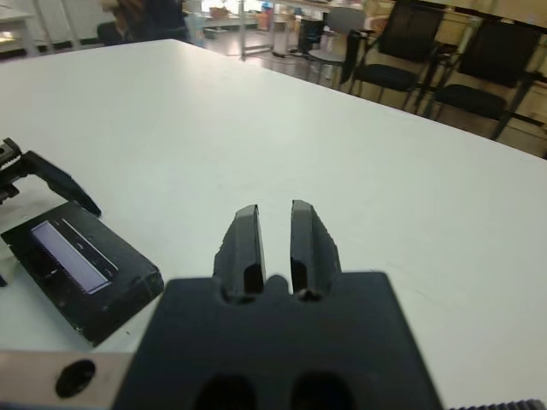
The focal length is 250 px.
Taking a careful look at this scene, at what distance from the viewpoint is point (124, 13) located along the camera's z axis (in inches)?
78.89

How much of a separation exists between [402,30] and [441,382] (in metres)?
3.212

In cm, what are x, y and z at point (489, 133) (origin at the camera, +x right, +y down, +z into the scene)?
(194.5, -80.3, 235.4)

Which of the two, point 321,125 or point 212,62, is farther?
point 212,62

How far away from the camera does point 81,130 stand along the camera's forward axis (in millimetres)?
356

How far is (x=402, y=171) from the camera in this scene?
1.215 ft

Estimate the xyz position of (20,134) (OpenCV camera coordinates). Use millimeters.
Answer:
(-356, -115, 332)

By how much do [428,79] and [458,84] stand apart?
272mm

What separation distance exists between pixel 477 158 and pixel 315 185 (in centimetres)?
33.1

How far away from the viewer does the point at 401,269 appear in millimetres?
230

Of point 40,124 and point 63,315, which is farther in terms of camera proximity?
point 40,124

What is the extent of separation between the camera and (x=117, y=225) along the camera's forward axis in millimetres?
234

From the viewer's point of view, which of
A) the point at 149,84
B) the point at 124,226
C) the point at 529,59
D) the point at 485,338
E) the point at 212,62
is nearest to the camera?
the point at 485,338

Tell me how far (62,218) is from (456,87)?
3011mm

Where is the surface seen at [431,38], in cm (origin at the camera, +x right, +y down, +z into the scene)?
(138.6, -168.7, 232.5)

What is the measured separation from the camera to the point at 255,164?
13.34 inches

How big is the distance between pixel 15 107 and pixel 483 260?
0.686 m

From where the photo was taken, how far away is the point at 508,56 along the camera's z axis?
205.7 cm

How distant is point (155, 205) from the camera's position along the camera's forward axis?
259 millimetres

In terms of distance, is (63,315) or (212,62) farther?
(212,62)

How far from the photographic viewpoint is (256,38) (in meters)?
4.376

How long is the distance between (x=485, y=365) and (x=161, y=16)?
2.965m

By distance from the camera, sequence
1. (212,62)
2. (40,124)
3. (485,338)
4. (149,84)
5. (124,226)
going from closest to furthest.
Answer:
(485,338) → (124,226) → (40,124) → (149,84) → (212,62)
